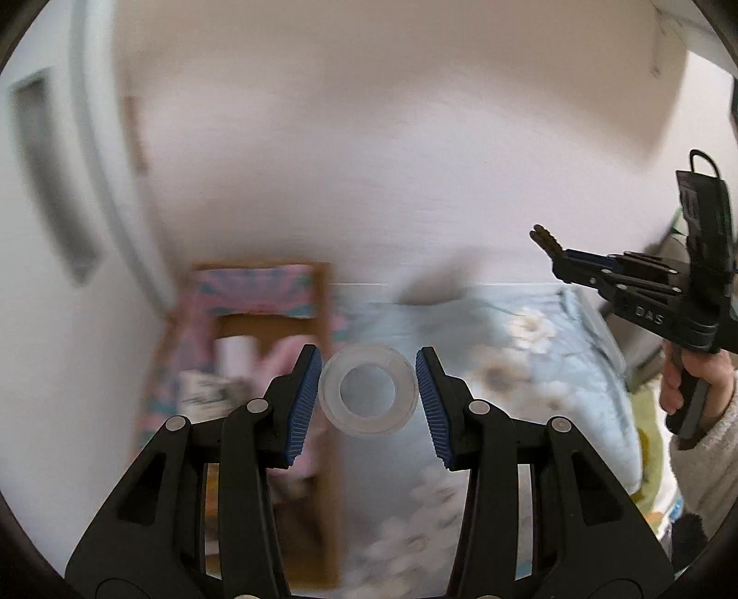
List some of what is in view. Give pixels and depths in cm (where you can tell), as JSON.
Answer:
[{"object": "pink patterned box", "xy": [258, 295], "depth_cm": 34.2}, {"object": "pale blue floral bedspread", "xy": [508, 369], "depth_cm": 36.8}, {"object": "white wall", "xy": [369, 161], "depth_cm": 26.6}, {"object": "clear tape roll", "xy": [368, 390]}]

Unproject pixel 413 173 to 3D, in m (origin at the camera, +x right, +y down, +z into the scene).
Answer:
(0.048, -0.130, 0.282)

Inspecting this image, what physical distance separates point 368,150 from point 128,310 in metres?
0.339

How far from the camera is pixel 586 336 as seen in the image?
405 mm

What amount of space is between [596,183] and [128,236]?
65.3 centimetres

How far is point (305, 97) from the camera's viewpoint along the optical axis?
0.671 feet

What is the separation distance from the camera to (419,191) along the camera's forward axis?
11.76 inches

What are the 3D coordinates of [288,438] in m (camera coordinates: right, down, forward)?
(-0.022, 0.040, 0.071)

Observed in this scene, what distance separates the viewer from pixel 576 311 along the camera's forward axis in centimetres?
43.4

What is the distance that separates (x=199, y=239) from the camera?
0.963 ft

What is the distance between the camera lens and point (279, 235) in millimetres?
312

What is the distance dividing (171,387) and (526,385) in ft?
1.470

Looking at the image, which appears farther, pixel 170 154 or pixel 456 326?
pixel 456 326

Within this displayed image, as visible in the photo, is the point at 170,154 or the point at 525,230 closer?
the point at 170,154

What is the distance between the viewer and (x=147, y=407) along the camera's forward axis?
0.191m

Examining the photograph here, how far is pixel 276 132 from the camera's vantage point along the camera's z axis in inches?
8.86

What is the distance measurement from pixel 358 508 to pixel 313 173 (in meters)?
0.349

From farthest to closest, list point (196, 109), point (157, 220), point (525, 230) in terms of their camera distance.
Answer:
point (525, 230)
point (157, 220)
point (196, 109)
